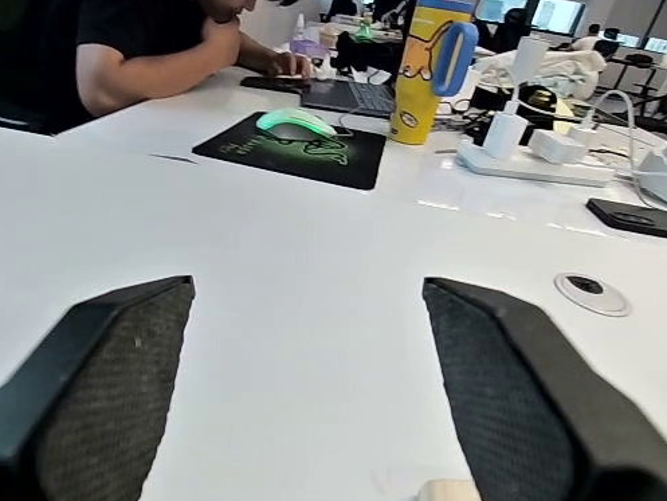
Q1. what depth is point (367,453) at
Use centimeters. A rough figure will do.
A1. 19 cm

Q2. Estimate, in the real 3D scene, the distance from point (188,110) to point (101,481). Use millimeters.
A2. 708 mm

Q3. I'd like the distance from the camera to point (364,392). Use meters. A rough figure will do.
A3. 0.23 m

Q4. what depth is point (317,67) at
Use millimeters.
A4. 1184 mm

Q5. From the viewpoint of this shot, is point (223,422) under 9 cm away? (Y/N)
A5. N

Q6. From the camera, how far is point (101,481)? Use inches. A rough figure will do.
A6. 2 in

